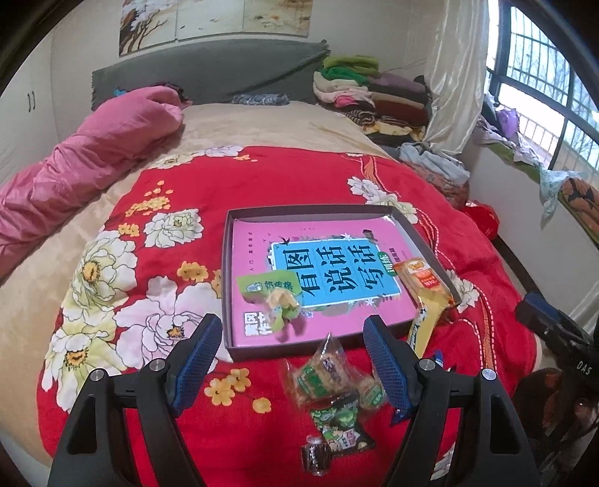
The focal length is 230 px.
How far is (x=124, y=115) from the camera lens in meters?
0.45

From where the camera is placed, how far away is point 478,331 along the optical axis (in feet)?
0.81

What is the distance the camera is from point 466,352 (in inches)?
8.80

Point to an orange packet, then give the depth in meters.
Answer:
(425, 281), 0.272 meters

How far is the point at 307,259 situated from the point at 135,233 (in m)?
0.28

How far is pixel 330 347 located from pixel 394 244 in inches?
9.23

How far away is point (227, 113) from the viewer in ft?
3.63

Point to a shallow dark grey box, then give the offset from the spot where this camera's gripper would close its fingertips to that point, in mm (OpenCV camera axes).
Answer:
[300, 211], offset (9, -110, 249)

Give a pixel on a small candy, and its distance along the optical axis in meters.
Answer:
[283, 309], 0.235 meters

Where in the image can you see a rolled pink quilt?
[94,157]

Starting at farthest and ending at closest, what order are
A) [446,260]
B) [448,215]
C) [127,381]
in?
[448,215] > [446,260] > [127,381]

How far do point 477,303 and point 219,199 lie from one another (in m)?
0.50

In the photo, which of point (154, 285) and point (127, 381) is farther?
point (154, 285)

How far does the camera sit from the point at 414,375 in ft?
0.22

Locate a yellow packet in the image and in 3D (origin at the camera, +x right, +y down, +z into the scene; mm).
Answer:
(423, 330), at (134, 77, 206)

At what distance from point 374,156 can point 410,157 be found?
929mm

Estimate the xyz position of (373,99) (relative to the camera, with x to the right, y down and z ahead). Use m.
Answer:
(0.596, -1.191, 1.382)

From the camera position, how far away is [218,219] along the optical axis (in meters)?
0.37

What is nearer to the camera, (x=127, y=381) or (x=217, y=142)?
(x=127, y=381)

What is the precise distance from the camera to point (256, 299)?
10.45 inches

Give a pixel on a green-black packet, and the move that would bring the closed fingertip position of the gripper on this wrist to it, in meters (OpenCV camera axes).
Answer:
(341,423), offset (0.042, 0.116, 0.035)

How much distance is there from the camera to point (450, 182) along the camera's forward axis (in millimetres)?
1187

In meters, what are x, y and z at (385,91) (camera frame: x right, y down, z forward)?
(0.708, -1.284, 1.367)
